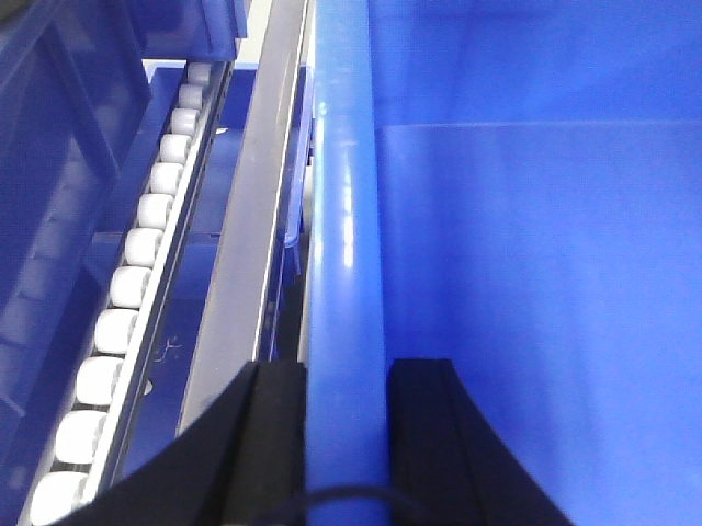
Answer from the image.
Depth estimate for the surface at (465, 345), please.
Answer:
~280 millimetres
What's the 3D distance the surface at (423, 88) to the surface at (465, 345)?
Answer:
~147 millimetres
What depth would a depth sensor at the camera report for the surface at (608, 209)?
Answer:
~308 millimetres
Please identify which of the surface at (475, 180) and the surface at (143, 354) is nearest the camera.
Answer:
The surface at (475, 180)
How far away from the viewer does the surface at (514, 230) sit?
Answer:
~307 millimetres
